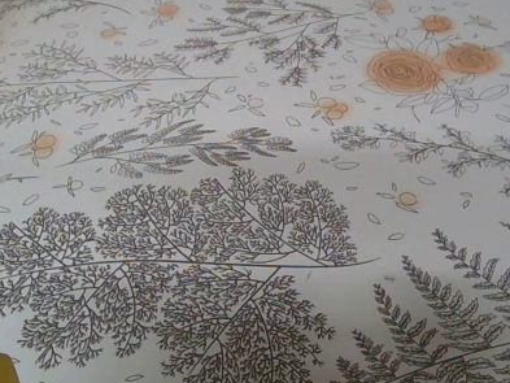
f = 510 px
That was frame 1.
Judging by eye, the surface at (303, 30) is 309 millimeters from the camera.
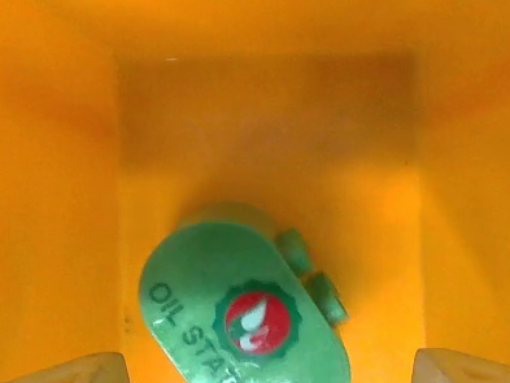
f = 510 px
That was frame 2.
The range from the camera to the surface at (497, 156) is 105 millimeters.
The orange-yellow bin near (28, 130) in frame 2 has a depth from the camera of 112 millimeters.
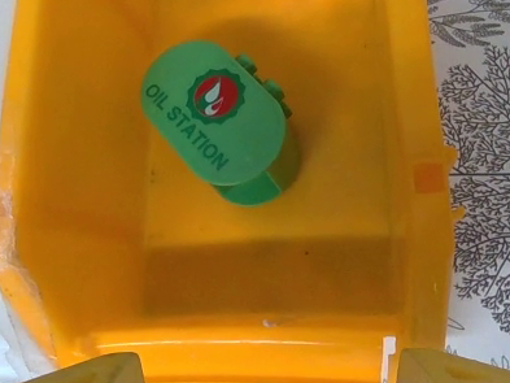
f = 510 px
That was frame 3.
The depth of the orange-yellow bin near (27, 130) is 149 millimeters.
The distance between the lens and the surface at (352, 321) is 149 millimeters.
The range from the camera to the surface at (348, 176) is 197 millimeters.
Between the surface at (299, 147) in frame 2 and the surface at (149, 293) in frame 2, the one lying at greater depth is the surface at (299, 147) in frame 2.
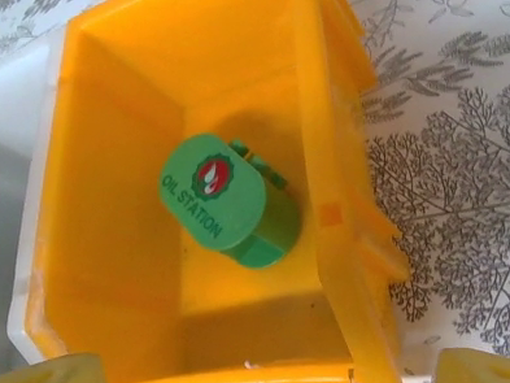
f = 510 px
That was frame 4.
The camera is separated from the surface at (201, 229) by 209 millimeters.
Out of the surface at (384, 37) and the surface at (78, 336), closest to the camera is the surface at (78, 336).
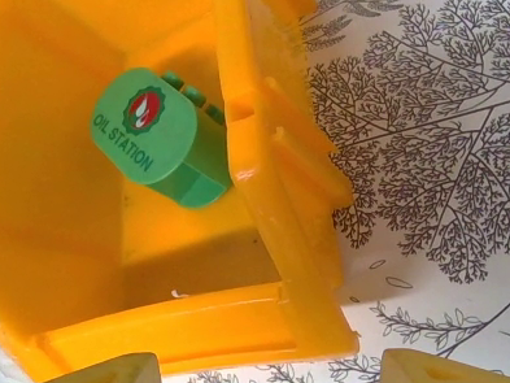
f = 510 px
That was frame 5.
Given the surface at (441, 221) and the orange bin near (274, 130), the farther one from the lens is the surface at (441, 221).
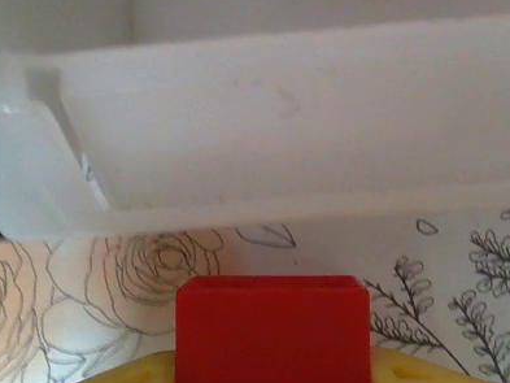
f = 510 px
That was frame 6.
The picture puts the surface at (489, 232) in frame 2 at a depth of 111 millimeters.
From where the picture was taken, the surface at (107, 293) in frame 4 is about 209 millimeters away.
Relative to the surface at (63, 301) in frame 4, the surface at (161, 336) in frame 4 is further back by 35 millimeters.
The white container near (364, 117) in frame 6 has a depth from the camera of 58 millimeters.
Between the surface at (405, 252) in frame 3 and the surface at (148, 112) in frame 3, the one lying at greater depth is the surface at (148, 112) in frame 3.
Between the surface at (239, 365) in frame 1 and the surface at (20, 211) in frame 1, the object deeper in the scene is the surface at (20, 211) in frame 1.
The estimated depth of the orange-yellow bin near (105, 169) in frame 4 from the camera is 223 millimeters.
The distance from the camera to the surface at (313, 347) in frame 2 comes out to 115 millimeters.
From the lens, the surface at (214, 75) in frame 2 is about 163 millimeters away.
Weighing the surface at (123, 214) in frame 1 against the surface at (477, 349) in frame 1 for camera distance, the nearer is the surface at (477, 349) in frame 1.
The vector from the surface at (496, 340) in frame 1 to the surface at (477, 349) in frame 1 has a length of 8 millimeters.
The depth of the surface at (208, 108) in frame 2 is 163 millimeters.
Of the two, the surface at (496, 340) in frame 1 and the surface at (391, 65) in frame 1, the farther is the surface at (391, 65) in frame 1.
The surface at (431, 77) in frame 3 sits 123 millimeters from the camera.
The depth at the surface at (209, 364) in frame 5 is 159 millimeters.
